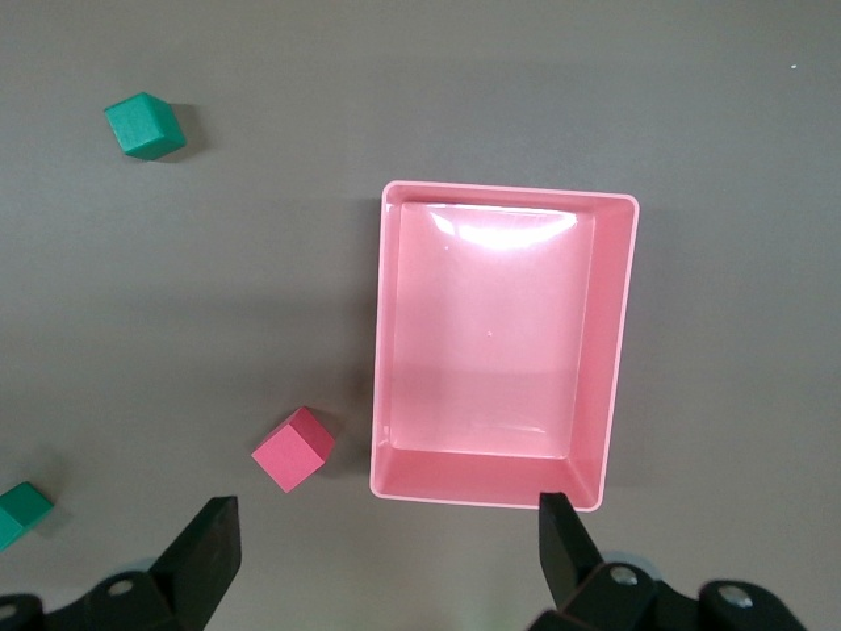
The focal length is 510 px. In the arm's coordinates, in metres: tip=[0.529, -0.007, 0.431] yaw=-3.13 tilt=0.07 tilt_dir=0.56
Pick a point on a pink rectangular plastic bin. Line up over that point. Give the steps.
Pink rectangular plastic bin: at (501, 312)
Going straight down, the gripper lands at: (432, 312)
Offset right in the image ≈ 0.080 m
Offset up in the image ≈ -0.001 m
Image right, in the arm's axes = (cos(yaw), sin(yaw)) = (cos(-3.13), sin(-3.13)) = (-1.000, -0.012)
Image up, in the arm's axes = (-sin(yaw), cos(yaw)) = (0.012, -1.000)
Move = offset right × image right + offset up × image up = 0.080 × (-1.000, -0.012) + (-0.001) × (0.012, -1.000) = (-0.080, 0.000) m
Goal = tip + move = (0.529, -0.007) + (-0.080, 0.000) = (0.449, -0.007) m
Length of the move = √((-0.080)² + 0.000²) = 0.080 m
Lined up before moving (within 0.02 m)? 0.080 ≥ 0.02, so no
